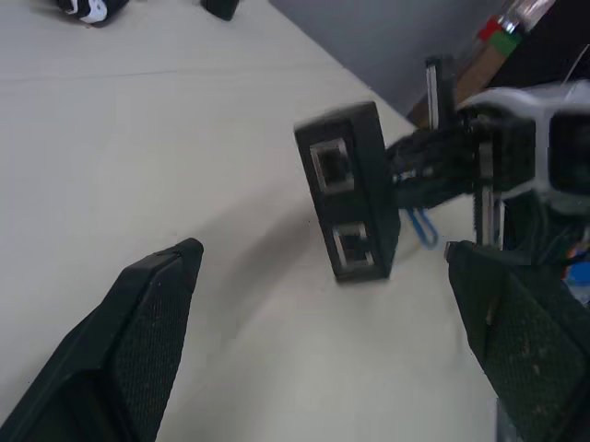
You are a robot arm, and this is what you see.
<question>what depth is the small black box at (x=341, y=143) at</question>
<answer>11.6 cm</answer>
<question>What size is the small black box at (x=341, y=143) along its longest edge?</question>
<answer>5.9 cm</answer>
